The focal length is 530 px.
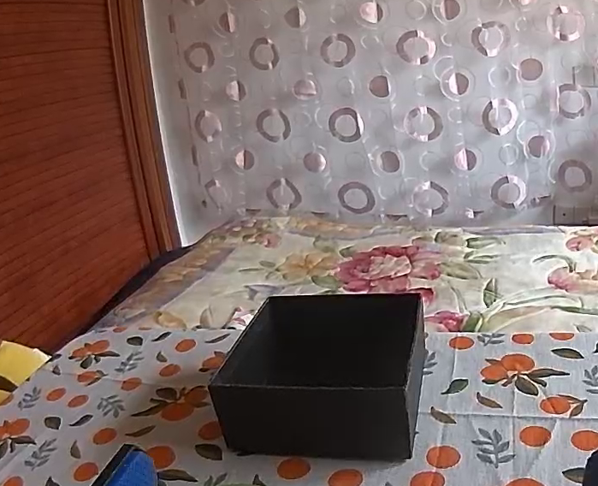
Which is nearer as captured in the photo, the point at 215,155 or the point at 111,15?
the point at 111,15

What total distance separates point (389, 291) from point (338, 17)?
1.376 metres

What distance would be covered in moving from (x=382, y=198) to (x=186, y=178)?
3.105ft

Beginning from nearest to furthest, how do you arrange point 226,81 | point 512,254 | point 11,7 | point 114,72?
point 11,7, point 512,254, point 114,72, point 226,81

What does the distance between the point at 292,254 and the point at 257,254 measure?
0.096 m

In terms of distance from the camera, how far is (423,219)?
2230 mm

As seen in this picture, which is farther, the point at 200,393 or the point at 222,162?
the point at 222,162

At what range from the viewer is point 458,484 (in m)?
0.272

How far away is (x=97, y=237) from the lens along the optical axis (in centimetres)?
129.8

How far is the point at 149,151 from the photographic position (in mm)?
1571

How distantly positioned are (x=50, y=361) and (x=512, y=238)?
3.801ft

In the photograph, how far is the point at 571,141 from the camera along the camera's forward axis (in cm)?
191.0

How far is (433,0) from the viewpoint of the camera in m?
1.910

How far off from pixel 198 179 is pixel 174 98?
404mm

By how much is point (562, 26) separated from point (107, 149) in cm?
169.3

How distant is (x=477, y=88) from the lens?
1976 mm

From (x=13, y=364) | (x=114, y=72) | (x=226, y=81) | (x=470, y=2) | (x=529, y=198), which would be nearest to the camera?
(x=13, y=364)

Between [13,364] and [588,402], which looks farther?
[13,364]

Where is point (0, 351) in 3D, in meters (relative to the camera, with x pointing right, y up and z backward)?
(-0.438, -0.140, -0.665)

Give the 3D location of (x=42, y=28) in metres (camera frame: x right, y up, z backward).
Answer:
(-0.620, 0.519, -1.077)

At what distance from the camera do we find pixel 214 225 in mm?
2533

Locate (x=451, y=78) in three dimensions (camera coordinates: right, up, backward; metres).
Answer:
(0.593, 0.677, -1.996)

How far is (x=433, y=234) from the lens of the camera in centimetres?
142.2
